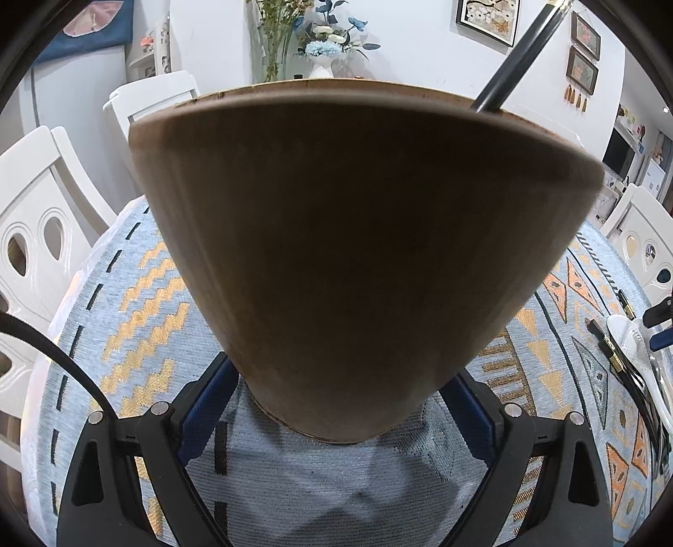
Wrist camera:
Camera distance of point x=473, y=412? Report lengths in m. 0.081
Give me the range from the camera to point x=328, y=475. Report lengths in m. 0.104
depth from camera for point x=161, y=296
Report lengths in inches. 6.4
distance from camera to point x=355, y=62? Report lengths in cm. 68.4
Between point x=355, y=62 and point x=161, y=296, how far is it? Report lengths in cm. 98.8
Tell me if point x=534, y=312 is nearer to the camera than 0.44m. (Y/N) Y
